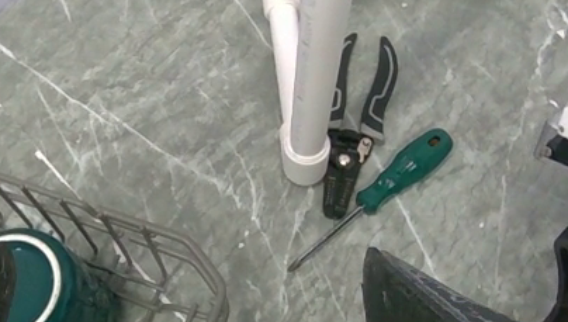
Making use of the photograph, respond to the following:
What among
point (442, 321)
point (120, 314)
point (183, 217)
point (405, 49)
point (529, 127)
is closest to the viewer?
point (442, 321)

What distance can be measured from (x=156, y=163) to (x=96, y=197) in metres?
0.056

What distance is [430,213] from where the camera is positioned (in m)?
0.474

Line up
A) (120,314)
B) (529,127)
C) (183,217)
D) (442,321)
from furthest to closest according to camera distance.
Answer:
(529,127) → (183,217) → (120,314) → (442,321)

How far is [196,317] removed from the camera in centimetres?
43.0

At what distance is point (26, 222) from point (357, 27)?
331 millimetres

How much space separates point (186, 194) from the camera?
0.478 m

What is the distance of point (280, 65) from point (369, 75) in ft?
0.257

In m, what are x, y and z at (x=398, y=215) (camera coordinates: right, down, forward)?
(0.085, 0.042, 0.472)

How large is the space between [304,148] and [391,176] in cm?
7.9

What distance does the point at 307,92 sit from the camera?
370mm

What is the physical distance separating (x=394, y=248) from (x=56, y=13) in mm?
379

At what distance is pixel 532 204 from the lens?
47.8cm

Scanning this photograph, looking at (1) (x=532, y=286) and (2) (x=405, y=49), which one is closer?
(1) (x=532, y=286)

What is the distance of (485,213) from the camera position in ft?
1.557

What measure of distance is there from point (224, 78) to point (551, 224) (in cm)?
28.3

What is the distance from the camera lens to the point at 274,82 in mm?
530

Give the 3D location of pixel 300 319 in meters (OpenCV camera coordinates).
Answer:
(0.011, 0.113, 0.432)

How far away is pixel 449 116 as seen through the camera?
516 millimetres

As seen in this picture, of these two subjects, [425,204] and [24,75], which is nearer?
[425,204]

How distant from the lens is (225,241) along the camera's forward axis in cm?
46.0

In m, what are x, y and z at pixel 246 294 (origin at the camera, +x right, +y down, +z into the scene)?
(-0.028, 0.098, 0.440)
